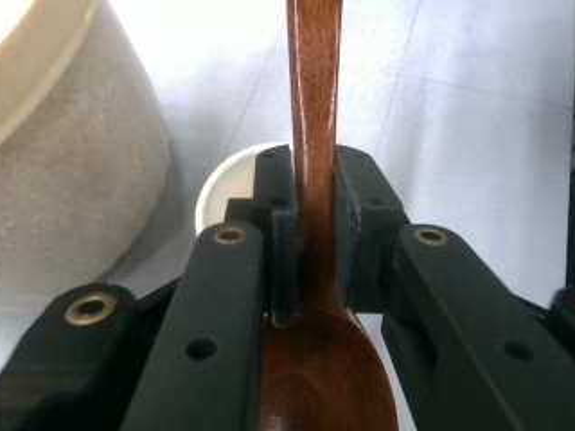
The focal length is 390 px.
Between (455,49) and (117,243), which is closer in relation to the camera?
(117,243)

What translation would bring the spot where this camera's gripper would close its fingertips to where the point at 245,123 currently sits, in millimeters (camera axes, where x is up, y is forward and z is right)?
(57, 150, -31)

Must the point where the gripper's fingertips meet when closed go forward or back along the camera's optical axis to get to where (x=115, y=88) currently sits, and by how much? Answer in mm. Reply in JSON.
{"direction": "forward", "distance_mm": 51}

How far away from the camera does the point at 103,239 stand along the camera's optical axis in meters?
0.182

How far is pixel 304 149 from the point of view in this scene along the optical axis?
97 millimetres

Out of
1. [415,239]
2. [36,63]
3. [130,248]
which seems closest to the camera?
[415,239]

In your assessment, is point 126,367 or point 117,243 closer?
point 126,367

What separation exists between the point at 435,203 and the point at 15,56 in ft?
0.663

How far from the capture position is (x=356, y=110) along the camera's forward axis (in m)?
0.255

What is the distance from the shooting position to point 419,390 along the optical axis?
71 mm

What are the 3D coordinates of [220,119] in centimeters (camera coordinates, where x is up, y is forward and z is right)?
(6.4, 26.1, -4.5)

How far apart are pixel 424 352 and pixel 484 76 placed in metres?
0.242

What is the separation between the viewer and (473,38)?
27.1 centimetres

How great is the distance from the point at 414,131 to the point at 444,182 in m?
0.039

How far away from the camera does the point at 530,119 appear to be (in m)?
0.241

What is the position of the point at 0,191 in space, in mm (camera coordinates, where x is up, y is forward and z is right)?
(8, 123, -92)

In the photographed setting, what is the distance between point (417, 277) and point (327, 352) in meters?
0.044

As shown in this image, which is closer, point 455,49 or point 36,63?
point 36,63

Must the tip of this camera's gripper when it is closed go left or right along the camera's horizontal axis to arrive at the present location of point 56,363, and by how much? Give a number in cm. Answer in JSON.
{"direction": "left", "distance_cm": 3.6}

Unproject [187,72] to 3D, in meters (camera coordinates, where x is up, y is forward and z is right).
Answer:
(0.103, 0.281, -0.072)

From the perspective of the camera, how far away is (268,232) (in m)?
0.086

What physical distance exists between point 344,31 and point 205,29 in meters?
0.105

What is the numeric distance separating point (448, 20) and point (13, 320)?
1.127 feet

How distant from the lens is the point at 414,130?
245mm

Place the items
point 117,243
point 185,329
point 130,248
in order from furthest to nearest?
1. point 130,248
2. point 117,243
3. point 185,329

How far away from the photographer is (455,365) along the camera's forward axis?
0.058m

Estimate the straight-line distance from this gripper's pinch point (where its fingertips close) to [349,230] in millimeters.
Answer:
22
